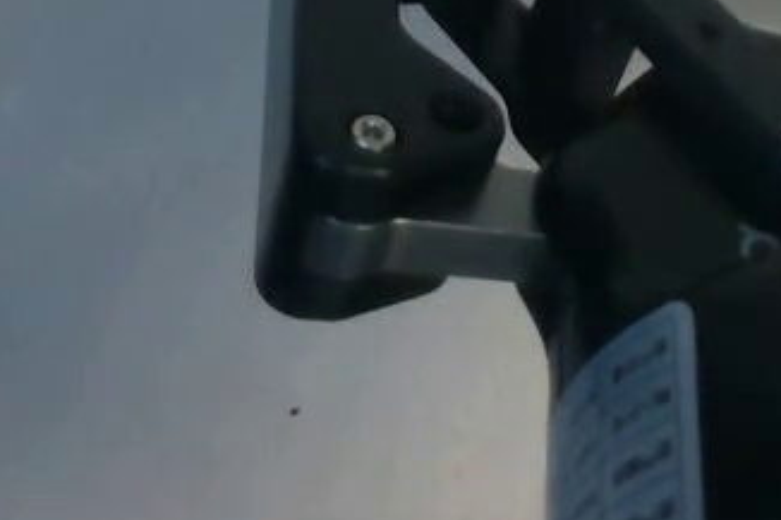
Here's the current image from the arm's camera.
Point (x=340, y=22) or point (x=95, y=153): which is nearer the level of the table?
point (x=95, y=153)
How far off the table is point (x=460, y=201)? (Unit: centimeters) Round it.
approximately 12 cm
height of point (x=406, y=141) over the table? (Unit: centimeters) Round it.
approximately 12 cm
